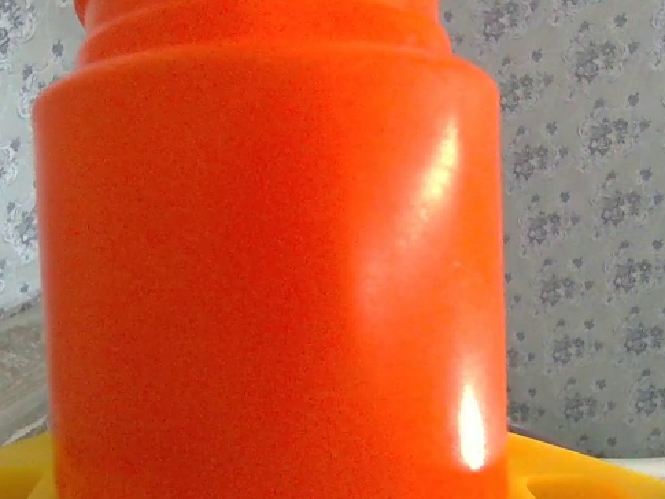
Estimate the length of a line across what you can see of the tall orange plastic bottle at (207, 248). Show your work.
Real size ≈ 5.0 cm
Opposite edges: (41, 252), (502, 242)
Size in the image = √((502 − 41)² + (252 − 242)²) = 461 px
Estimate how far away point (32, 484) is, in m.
0.069
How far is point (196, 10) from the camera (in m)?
0.051
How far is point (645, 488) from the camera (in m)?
0.064
